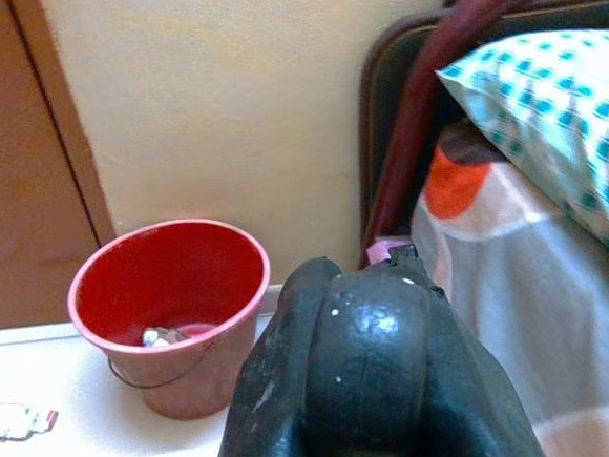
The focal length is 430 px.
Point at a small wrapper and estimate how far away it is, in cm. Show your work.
Position in the image: (14, 419)
Edge pixels: (22, 403), (22, 440)
Apparent span = 440 - 403 = 37 px
Physical span ≈ 6.3 cm
Distance = focal length × physical span / apparent span = 430 × 6.3 / 37 = 73.2 cm
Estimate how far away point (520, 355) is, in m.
0.423
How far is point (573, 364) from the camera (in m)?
0.368
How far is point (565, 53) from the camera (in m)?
0.420
